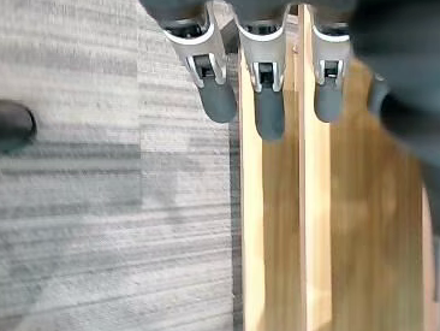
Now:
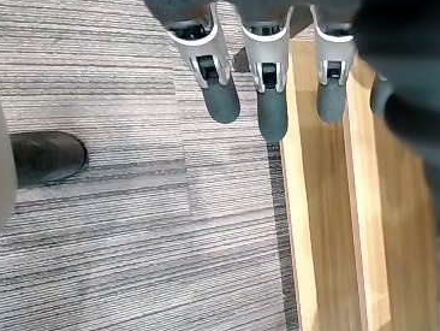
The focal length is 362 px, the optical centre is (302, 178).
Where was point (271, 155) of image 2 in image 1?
[232, 151]
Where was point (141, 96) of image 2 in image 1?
[100, 75]
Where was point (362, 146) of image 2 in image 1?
[316, 141]
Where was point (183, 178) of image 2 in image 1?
[136, 164]
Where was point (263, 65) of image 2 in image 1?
on the gripper
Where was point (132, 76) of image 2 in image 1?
[93, 53]
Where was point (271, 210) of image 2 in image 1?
[226, 206]
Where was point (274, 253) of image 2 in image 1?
[227, 251]
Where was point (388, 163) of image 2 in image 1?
[341, 161]
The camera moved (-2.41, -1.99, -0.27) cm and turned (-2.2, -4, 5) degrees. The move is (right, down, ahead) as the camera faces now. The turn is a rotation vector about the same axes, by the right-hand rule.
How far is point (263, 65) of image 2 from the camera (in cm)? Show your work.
In image 1: it moves with the camera, so can't triangulate
Estimated depth ≈ 13.9 cm
